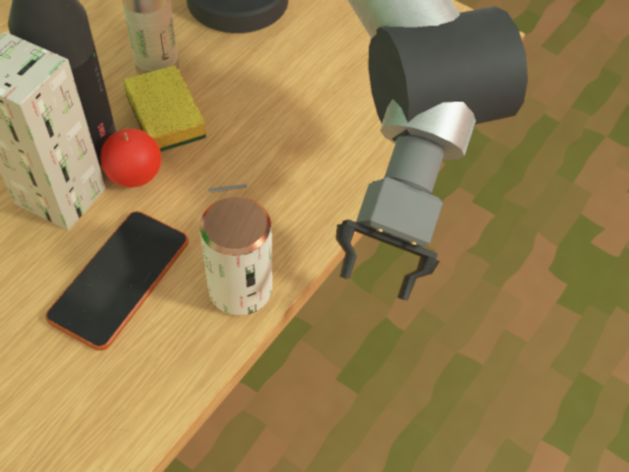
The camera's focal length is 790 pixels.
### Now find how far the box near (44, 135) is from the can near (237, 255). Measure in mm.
Around 221 mm

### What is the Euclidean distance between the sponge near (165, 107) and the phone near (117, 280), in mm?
Around 229 mm

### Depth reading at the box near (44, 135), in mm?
Around 751 mm

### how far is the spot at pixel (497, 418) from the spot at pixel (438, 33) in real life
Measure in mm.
Around 1032 mm

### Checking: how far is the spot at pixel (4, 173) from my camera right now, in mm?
Around 831 mm

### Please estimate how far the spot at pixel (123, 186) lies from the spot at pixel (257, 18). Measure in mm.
Around 306 mm

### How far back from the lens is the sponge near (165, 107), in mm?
Around 932 mm

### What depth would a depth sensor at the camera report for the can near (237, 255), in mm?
Around 714 mm

